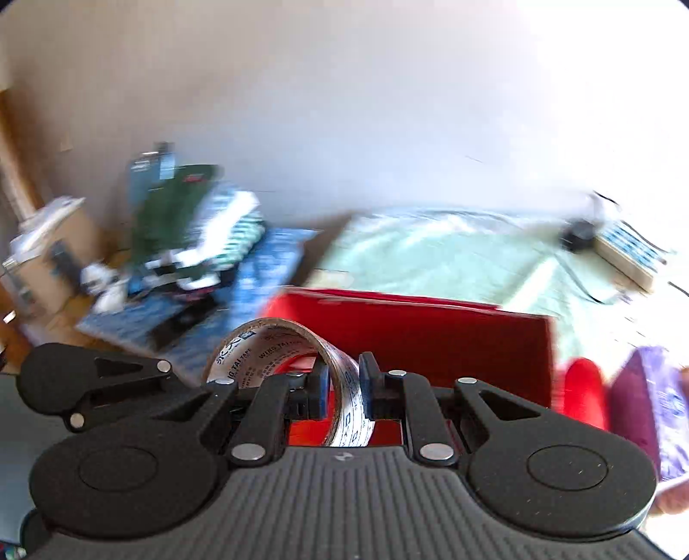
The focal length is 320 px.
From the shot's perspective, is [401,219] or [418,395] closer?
[418,395]

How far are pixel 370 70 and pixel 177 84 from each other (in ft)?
1.702

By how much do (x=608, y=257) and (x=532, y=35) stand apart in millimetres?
391

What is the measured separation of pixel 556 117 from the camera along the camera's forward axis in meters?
0.399

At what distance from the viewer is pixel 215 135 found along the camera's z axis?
2.273ft

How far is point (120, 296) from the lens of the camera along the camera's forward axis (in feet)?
2.056

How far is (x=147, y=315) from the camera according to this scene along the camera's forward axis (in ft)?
1.908

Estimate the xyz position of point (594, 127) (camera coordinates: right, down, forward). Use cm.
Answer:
(41.8, -26.3, 37.3)

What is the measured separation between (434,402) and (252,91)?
71.0cm

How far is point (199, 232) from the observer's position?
0.522 m

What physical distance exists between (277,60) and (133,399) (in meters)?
0.641

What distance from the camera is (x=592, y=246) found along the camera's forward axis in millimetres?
439

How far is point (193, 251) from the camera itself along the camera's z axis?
0.525m

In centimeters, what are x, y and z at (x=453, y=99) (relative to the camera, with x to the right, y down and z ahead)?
(18.0, -31.2, 46.2)

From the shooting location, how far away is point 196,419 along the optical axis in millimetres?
64

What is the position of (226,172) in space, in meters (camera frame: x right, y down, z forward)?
(-0.320, -0.289, 0.761)

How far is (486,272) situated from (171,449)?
1.625ft

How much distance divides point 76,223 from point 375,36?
43.01 inches

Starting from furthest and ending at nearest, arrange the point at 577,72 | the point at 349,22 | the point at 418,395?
the point at 349,22 > the point at 577,72 > the point at 418,395

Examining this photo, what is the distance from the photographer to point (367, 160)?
0.606 metres

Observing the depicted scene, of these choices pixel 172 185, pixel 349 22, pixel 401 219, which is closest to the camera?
pixel 349 22

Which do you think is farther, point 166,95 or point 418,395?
point 166,95
